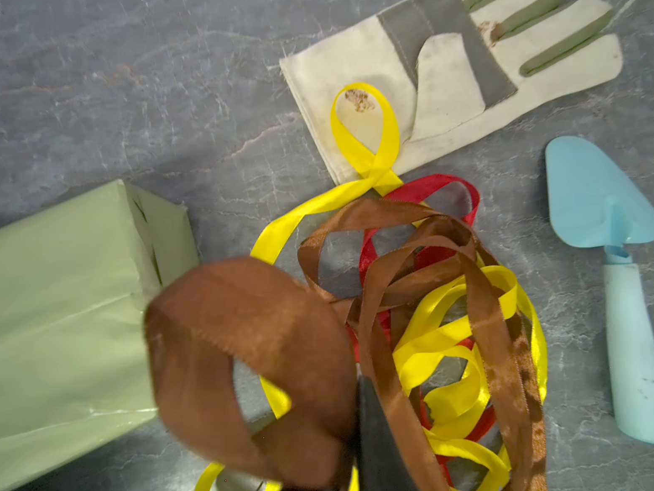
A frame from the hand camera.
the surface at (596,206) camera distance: 0.19 m.
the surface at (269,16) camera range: 0.26 m.
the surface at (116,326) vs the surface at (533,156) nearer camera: The surface at (116,326).
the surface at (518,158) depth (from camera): 0.21 m.
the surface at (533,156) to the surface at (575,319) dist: 0.12 m.
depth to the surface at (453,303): 0.19 m.
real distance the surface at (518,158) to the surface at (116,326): 0.29 m.
